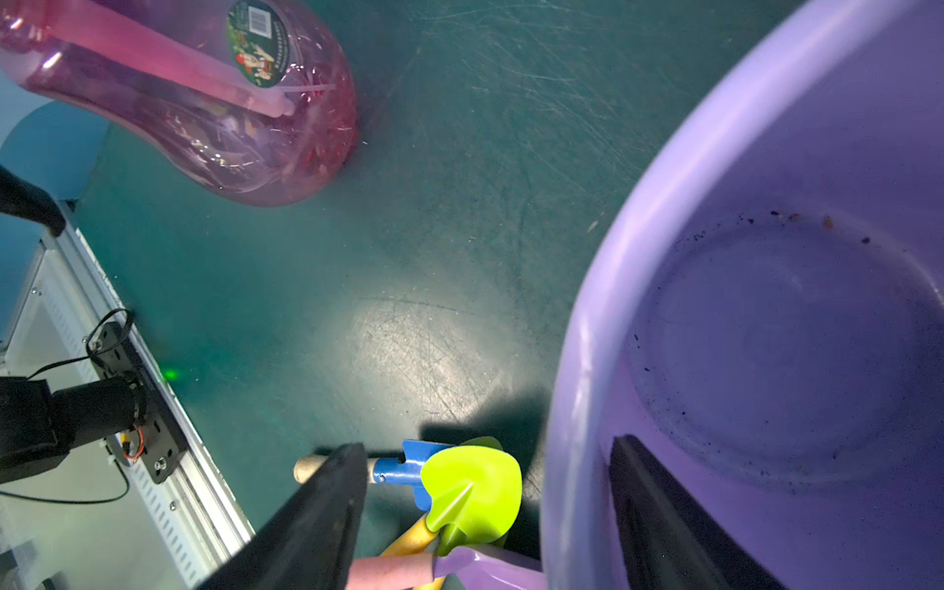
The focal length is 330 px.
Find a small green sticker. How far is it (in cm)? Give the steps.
Location: (257, 35)
Endpoints: (230, 49), (287, 35)
Size in the image = sqrt((287 - 230)^2 + (49 - 35)^2) = 59 px
True size: about 3.1 cm
Depth = focal length * true size / size in the image = 330 * 3.1 / 59 = 17.3 cm
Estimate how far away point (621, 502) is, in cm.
9.0
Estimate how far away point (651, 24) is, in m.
0.217
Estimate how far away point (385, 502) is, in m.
0.294
